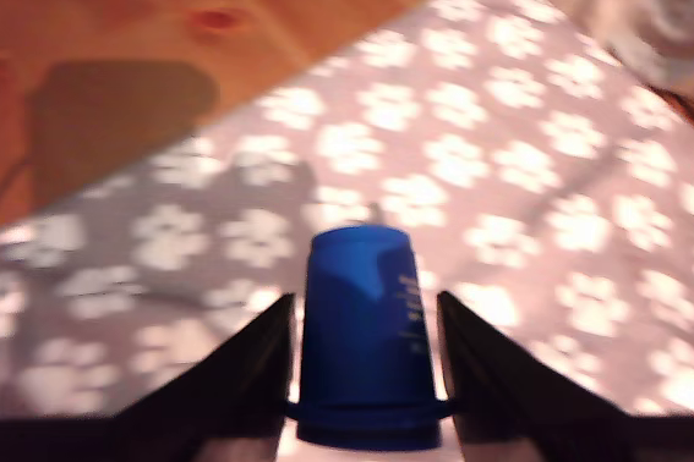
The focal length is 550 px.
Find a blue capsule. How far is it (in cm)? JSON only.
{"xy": [362, 352], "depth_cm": 10.4}
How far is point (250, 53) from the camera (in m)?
0.337
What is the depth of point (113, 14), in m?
0.339
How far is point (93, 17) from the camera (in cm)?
33.5
